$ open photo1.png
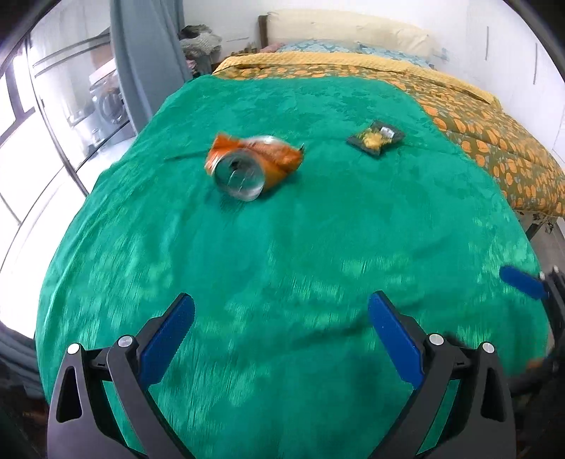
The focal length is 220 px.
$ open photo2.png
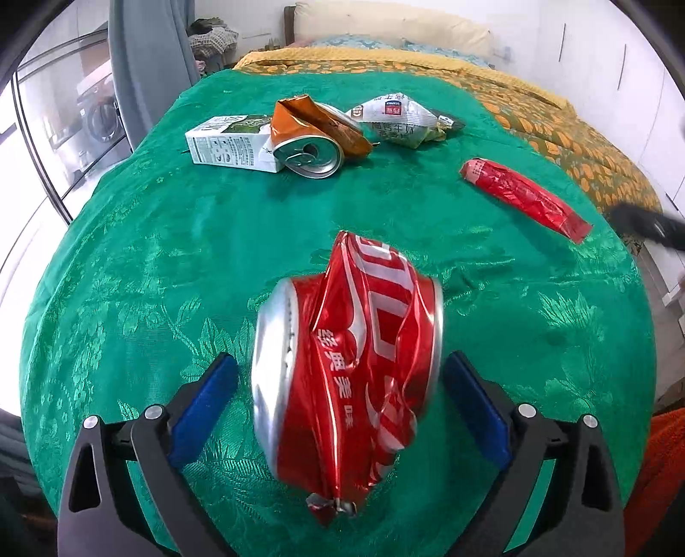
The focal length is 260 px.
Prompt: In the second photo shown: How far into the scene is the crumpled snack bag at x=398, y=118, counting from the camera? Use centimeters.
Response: 20.6 centimeters

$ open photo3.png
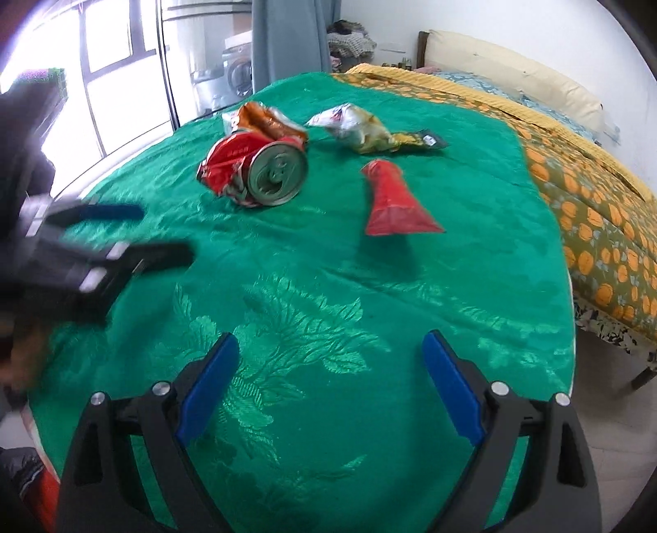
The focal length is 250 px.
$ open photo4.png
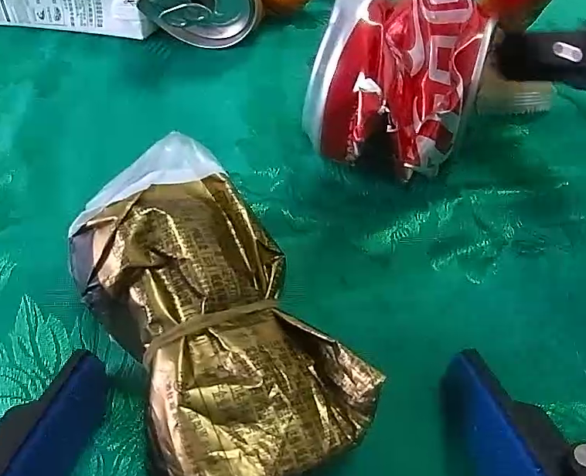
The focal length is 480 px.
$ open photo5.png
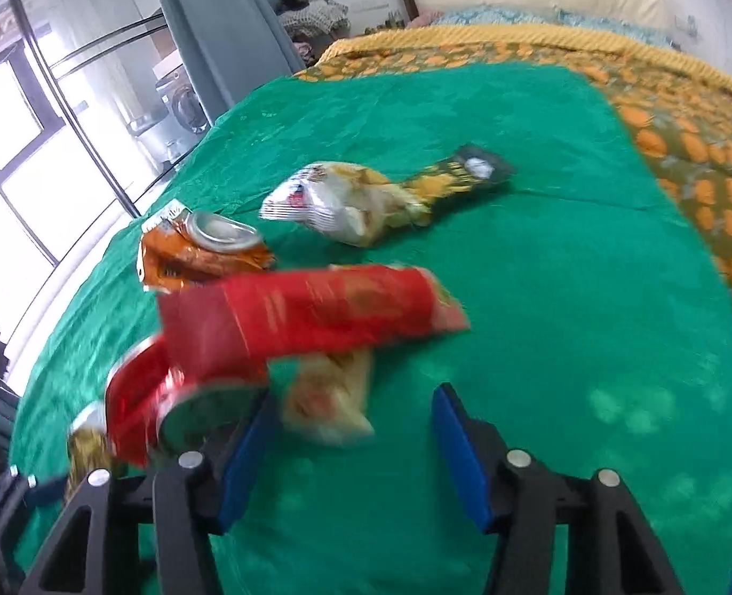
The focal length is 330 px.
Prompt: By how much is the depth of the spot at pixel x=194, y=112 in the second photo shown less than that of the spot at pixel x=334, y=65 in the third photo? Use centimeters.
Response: 124.9 centimeters

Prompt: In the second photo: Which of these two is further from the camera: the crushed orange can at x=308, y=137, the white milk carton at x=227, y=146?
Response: The white milk carton

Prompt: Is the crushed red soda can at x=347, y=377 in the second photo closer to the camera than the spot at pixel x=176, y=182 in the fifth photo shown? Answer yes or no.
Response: Yes

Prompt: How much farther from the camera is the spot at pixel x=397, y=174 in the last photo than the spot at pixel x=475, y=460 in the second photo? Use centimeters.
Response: 18.1 centimeters

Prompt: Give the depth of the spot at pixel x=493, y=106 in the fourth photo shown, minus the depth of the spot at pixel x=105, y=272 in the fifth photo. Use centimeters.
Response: -15.0 centimeters

